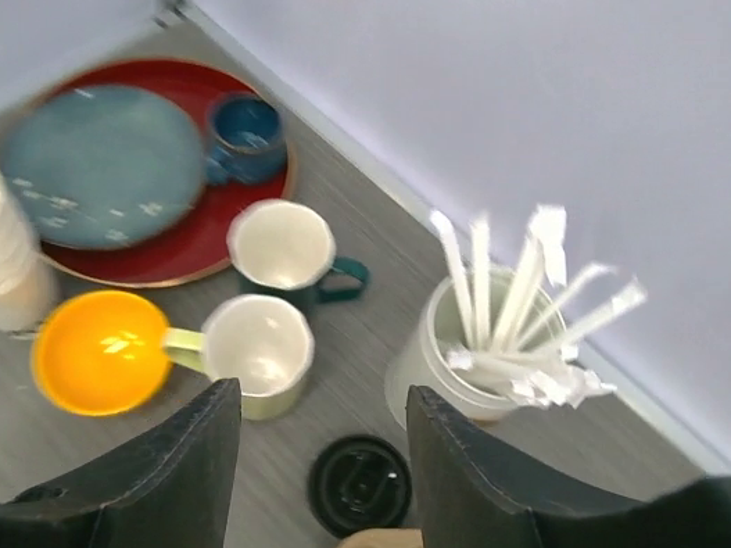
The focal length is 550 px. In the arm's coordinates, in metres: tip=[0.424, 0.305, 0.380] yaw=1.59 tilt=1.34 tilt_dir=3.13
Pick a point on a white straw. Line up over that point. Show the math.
White straw: at (444, 225)
Going straight down, the gripper lands at: (279, 535)
Offset right in the picture ≈ 0.095 m
Offset up in the picture ≈ 0.176 m
Picture right, in the arm's axes = (cos(yaw), sin(yaw)) = (cos(1.59), sin(1.59)) = (-0.019, 1.000)
Picture up, in the arm's axes = (-sin(yaw), cos(yaw)) = (-1.000, -0.019)
Move = offset right · picture right + offset up · picture up = 0.095 · (-0.019, 1.000) + 0.176 · (-1.000, -0.019) = (-0.178, 0.092) m
New position = tip + move = (0.424, 0.305) + (-0.178, 0.092) = (0.246, 0.397) m
Length of the move = √((-0.178)² + 0.092²) = 0.200 m
Lined up already (within 0.02 m)? 0.200 ≥ 0.02, so no
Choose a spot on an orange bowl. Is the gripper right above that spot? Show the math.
Orange bowl: at (99, 364)
Going straight down, the gripper lands at: (279, 535)
Offset right in the picture ≈ -0.168 m
Offset up in the picture ≈ 0.137 m
Picture right, in the arm's axes = (cos(yaw), sin(yaw)) = (cos(1.59), sin(1.59)) = (-0.019, 1.000)
Picture up, in the arm's axes = (-sin(yaw), cos(yaw)) = (-1.000, -0.019)
Move = offset right · picture right + offset up · picture up = -0.168 · (-0.019, 1.000) + 0.137 · (-1.000, -0.019) = (-0.134, -0.171) m
New position = tip + move = (0.424, 0.305) + (-0.134, -0.171) = (0.290, 0.134) m
Length of the move = √((-0.134)² + (-0.171)²) = 0.217 m
Lined up (within 0.02 m)? 0.217 ≥ 0.02, so no
